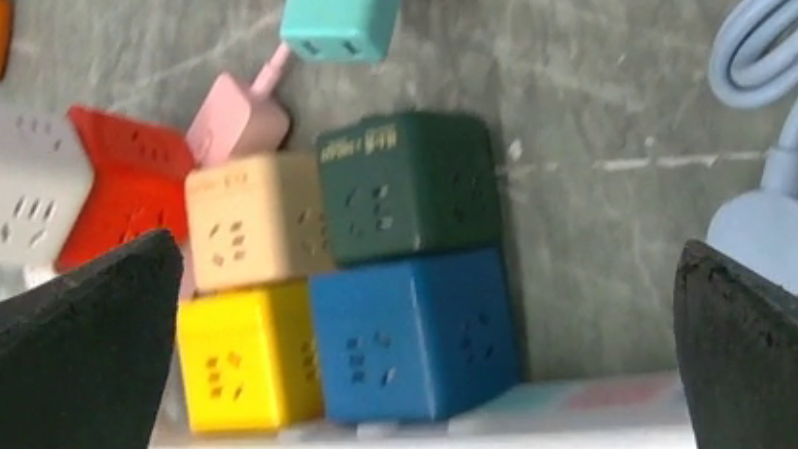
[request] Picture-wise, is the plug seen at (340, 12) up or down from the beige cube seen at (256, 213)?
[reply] Up
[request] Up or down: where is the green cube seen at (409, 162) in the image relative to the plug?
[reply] Down
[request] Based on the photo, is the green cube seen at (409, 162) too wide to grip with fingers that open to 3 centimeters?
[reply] Yep
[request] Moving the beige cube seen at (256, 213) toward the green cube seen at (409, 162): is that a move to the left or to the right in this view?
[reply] Right
